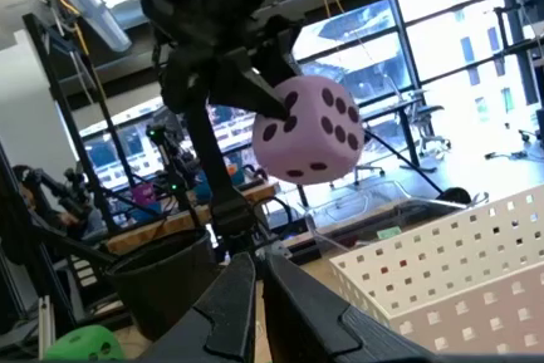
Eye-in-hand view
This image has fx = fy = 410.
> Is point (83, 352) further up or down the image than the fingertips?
down
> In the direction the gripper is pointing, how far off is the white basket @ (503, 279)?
approx. 14.3 cm
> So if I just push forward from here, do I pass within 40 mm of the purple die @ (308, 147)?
no
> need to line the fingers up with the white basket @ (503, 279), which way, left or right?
right
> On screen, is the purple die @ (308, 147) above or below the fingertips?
above
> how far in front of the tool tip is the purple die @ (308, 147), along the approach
approx. 25.7 cm
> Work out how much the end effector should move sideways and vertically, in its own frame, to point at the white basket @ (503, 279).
right by 17.3 cm and down by 8.4 cm
